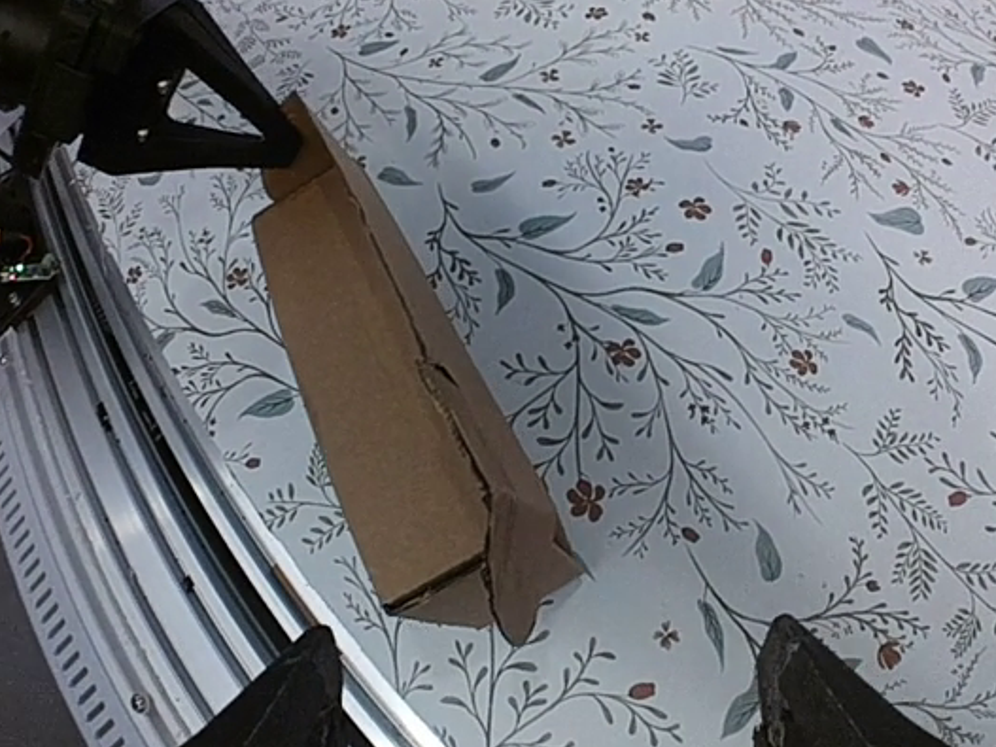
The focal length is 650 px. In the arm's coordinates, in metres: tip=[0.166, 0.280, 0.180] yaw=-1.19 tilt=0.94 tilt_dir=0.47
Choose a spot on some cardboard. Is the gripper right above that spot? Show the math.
Cardboard: pixel (452, 519)
Where the gripper would land: (601, 650)
Error right in the image ≈ -0.035 m
Error up in the image ≈ 0.038 m
Image right, in the arm's axes = (cos(yaw), sin(yaw)) = (cos(-1.19), sin(-1.19)) = (0.372, -0.928)
Image up, in the arm's axes = (-sin(yaw), cos(yaw)) = (0.928, 0.372)
Move = error right × image right + error up × image up = -0.035 × (0.372, -0.928) + 0.038 × (0.928, 0.372) = (0.022, 0.047) m
Goal = tip + move = (0.166, 0.280) + (0.022, 0.047) = (0.188, 0.327) m
Length of the move = √(0.022² + 0.047²) = 0.052 m
Lined up (within 0.02 m)? 0.052 ≥ 0.02, so no
